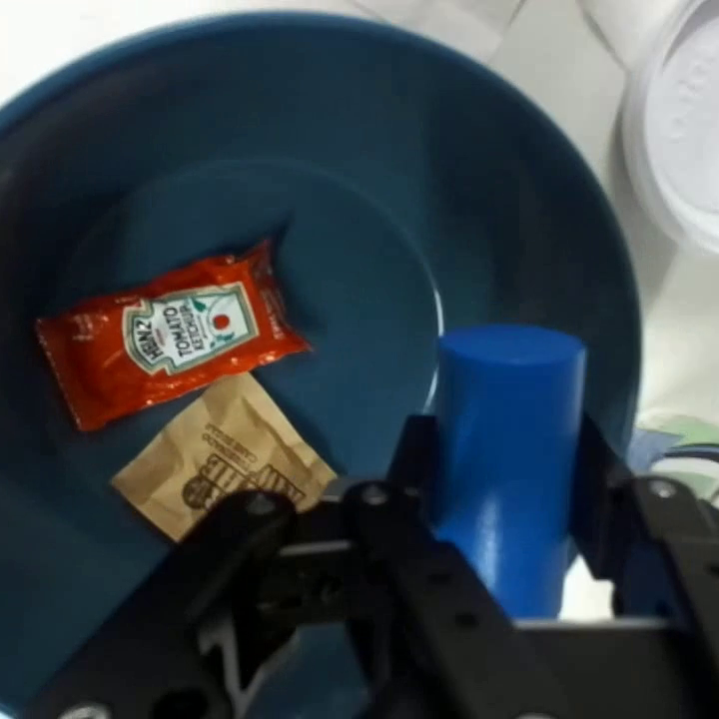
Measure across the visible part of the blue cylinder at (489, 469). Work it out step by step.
Actual span ≈ 2.7 cm
Opposite edges: (442, 466), (573, 476)
Span in the image = √((573 − 442)² + (476 − 466)²) = 131 px
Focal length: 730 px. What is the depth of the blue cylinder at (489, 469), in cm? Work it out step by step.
Distance from the camera = focal length × actual span / span in the image = 730 × 2.7 / 131 = 15.0 cm
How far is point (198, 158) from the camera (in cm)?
19.0
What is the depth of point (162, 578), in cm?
10.3
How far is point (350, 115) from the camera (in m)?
0.178
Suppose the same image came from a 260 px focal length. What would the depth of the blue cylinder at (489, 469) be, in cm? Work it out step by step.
Distance from the camera = focal length × actual span / span in the image = 260 × 2.7 / 131 = 5.4 cm
